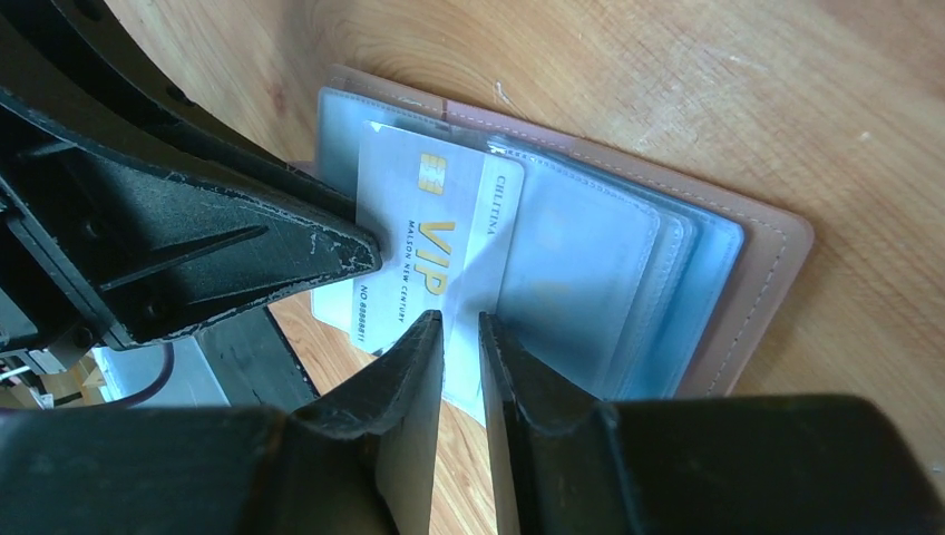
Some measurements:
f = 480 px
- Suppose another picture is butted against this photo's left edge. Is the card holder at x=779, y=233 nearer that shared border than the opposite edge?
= no
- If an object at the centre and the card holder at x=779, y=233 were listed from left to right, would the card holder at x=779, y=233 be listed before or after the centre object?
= after
